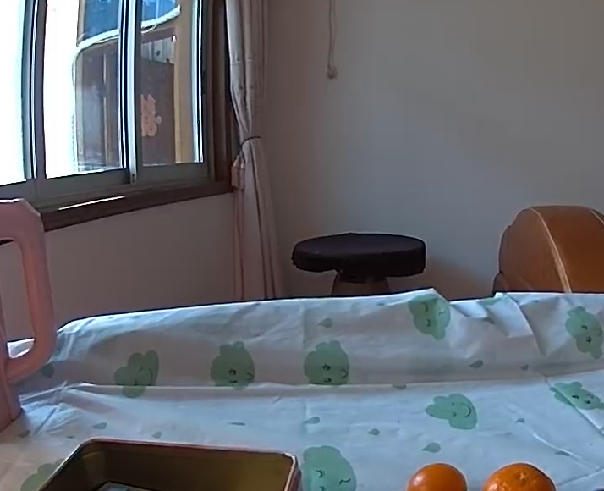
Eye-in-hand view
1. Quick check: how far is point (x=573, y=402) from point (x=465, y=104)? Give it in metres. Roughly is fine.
2.28 metres
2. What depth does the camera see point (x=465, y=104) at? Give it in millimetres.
2440 millimetres
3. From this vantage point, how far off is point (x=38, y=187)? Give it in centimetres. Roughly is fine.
143 centimetres
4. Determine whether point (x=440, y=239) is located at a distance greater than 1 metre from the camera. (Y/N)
Y
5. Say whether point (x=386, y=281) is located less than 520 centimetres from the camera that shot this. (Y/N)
Y
